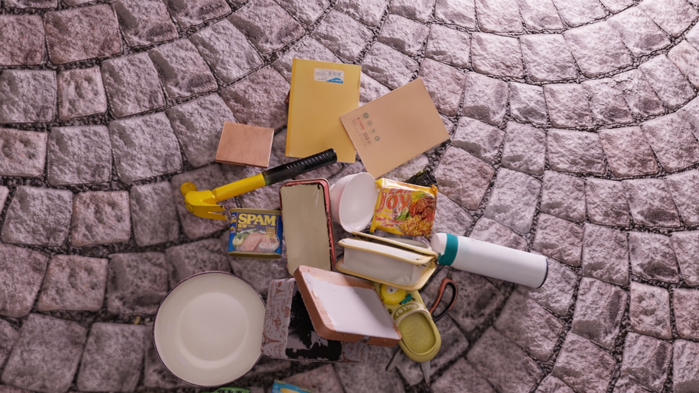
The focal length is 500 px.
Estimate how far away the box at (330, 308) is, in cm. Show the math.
Edges: (263, 333), (400, 333)
Real size across the view ~ 22.3 cm
Size in pixels = 400 - 263 = 137 px
Depth = focal length * real size / size in pixels = 500 * 22.3 / 137 = 81.4 cm
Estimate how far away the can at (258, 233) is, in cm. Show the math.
Edges: (229, 233), (282, 233)
Real size across the view ~ 9.8 cm
Size in pixels = 282 - 229 = 53 px
Depth = focal length * real size / size in pixels = 500 * 9.8 / 53 = 92.5 cm
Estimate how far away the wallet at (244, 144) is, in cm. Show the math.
Edges: (219, 141), (271, 149)
Real size across the view ~ 10.2 cm
Size in pixels = sqrt((271 - 219)**2 + (149 - 141)**2) = 53 px
Depth = focal length * real size / size in pixels = 500 * 10.2 / 53 = 96.2 cm
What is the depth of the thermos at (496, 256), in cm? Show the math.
Edges: (430, 246), (547, 273)
Real size across the view ~ 23.5 cm
Size in pixels = sqrt((547 - 430)**2 + (273 - 246)**2) = 120 px
Depth = focal length * real size / size in pixels = 500 * 23.5 / 120 = 97.9 cm
